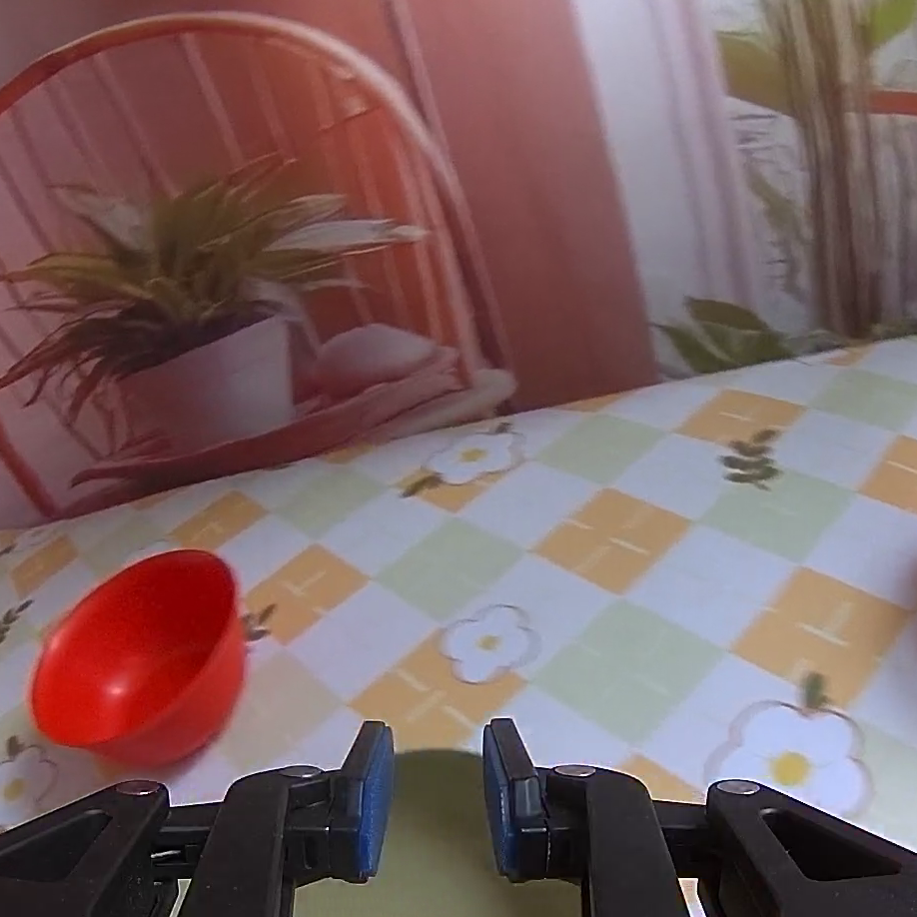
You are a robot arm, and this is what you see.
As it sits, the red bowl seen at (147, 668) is 0.05m tall.
